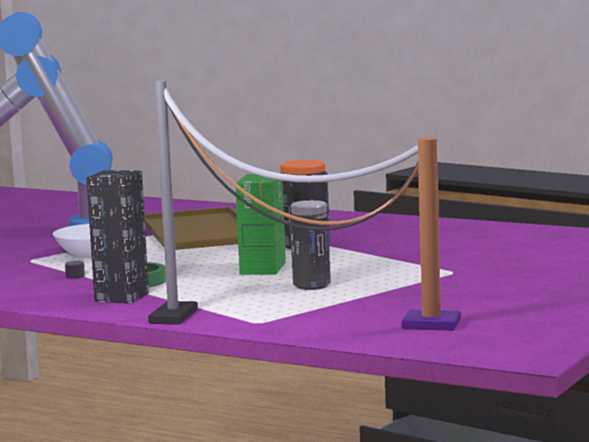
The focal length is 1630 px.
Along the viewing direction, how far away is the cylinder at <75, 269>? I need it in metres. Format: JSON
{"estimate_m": 2.80}
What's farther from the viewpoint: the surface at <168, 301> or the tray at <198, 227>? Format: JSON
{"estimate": "tray at <198, 227>"}
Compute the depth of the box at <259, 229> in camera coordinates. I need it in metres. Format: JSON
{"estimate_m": 2.76}
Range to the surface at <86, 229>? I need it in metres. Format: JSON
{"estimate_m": 3.05}
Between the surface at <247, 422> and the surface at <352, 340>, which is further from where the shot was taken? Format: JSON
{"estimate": "surface at <247, 422>"}
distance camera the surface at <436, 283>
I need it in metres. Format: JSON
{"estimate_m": 2.40}
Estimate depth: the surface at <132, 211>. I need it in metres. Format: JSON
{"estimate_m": 2.61}
